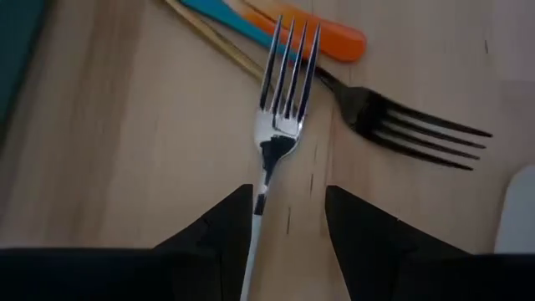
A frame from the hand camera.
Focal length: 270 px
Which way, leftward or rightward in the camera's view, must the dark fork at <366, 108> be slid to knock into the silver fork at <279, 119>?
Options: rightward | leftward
leftward
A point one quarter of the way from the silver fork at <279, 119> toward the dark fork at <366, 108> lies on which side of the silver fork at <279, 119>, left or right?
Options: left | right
right
